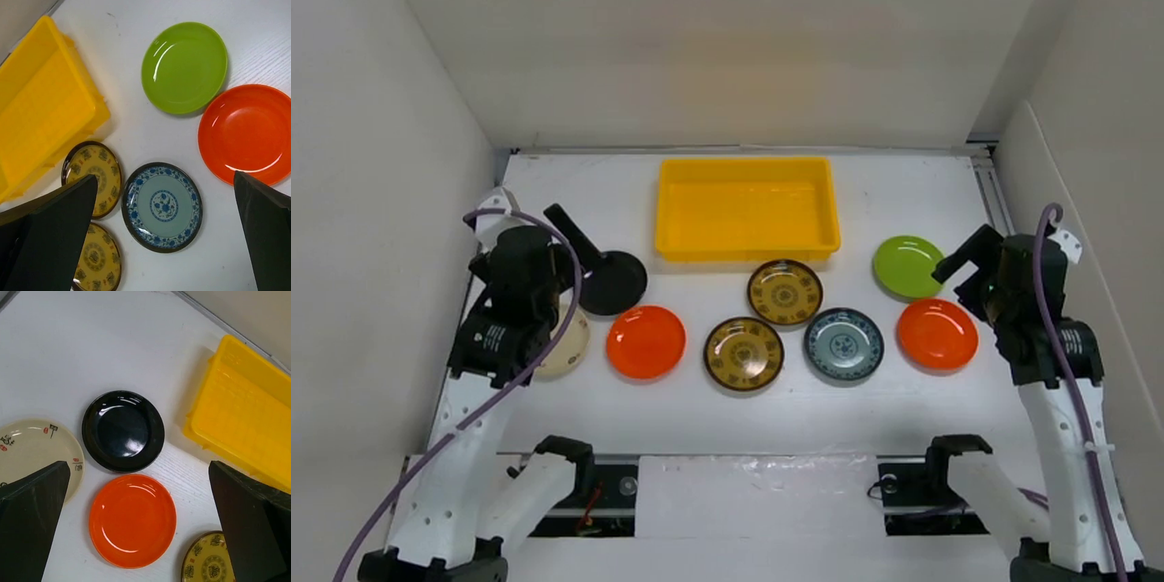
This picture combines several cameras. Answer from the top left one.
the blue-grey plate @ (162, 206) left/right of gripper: left
